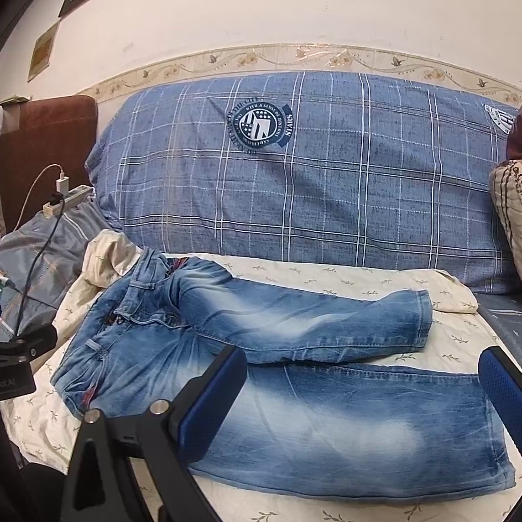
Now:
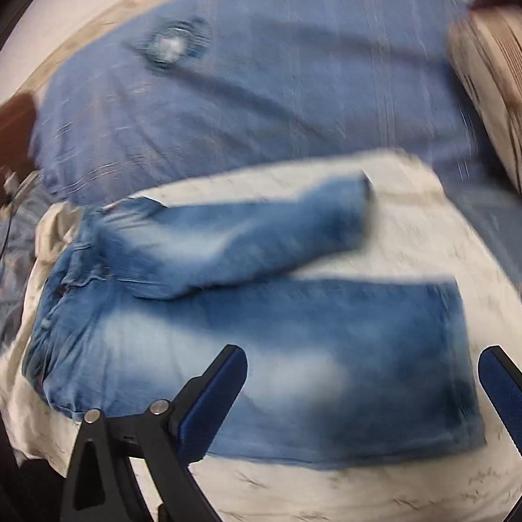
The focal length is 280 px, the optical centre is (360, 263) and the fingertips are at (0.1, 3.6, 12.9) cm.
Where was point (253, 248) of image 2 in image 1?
[344, 336]
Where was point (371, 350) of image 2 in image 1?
[435, 420]
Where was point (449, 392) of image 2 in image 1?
[489, 450]
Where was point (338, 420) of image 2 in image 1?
[413, 468]
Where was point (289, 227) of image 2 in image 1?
[372, 322]
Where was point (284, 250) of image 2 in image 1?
[370, 342]
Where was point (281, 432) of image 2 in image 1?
[368, 477]
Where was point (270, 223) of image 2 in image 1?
[355, 316]
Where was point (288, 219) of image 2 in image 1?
[370, 316]
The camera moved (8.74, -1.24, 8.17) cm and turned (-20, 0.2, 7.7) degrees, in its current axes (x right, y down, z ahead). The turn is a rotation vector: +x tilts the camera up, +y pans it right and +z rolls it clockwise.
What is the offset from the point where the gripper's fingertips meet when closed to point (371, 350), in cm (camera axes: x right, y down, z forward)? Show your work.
Match in image 1: (435, 420)
Lens distortion: too large to triangulate
Estimated depth ≈ 22.1 cm
Right of the camera ≈ 0.9 cm
Down from the camera ≈ 7.1 cm
From the fingertips = (right, down, depth) - fingertips = (0.9, 7.1, 22.1) - (0.1, 3.6, 12.9) = (0.8, 3.5, 9.2) cm
Between the fingers? no
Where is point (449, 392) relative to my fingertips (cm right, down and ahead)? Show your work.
Match in image 1: (489, 450)
Lens distortion: too large to triangulate
Estimated depth ≈ 20.1 cm
Right of the camera ≈ 7.2 cm
Down from the camera ≈ 10.4 cm
From the fingertips = (right, down, depth) - fingertips = (7.2, 10.4, 20.1) - (0.1, 3.6, 12.9) = (7.1, 6.8, 7.2) cm
Between the fingers? no
